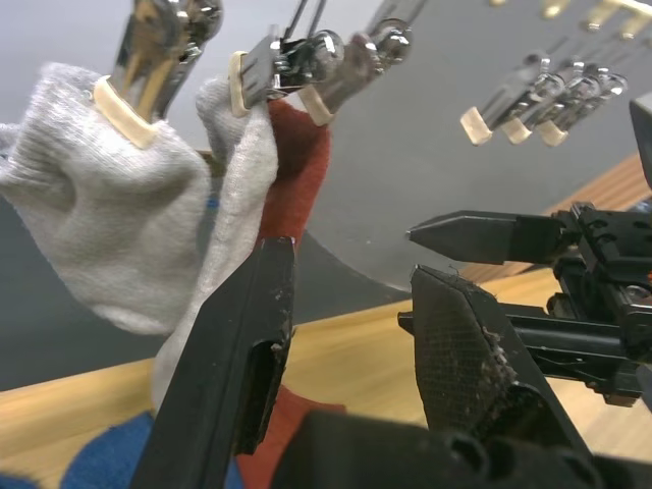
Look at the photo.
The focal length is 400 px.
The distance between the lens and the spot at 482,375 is 65 mm.
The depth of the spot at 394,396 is 313 mm.
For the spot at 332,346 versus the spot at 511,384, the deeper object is the spot at 332,346.
